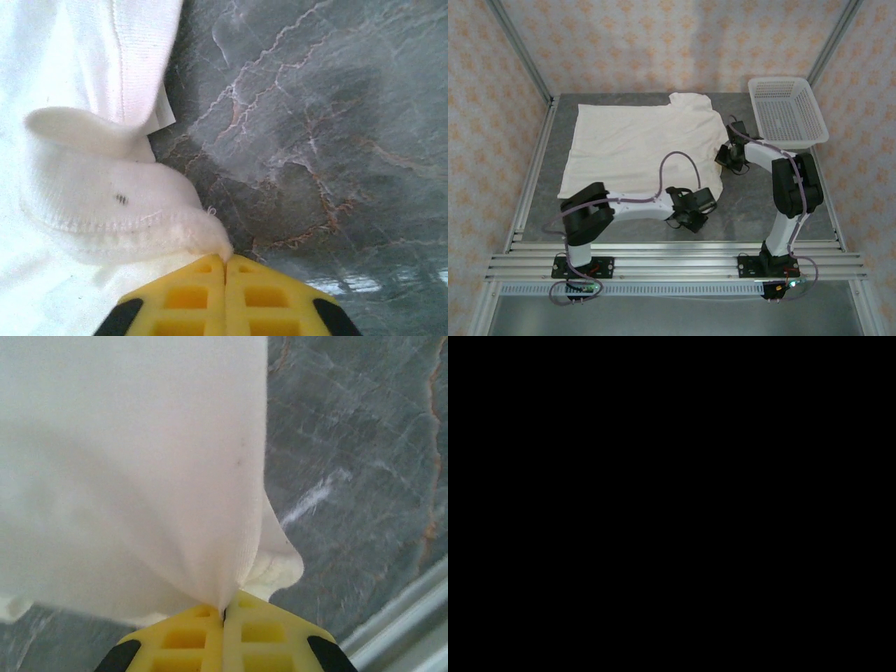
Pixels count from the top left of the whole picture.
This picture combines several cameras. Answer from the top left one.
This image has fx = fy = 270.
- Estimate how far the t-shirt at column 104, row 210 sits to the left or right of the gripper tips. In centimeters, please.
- 3.9 cm left
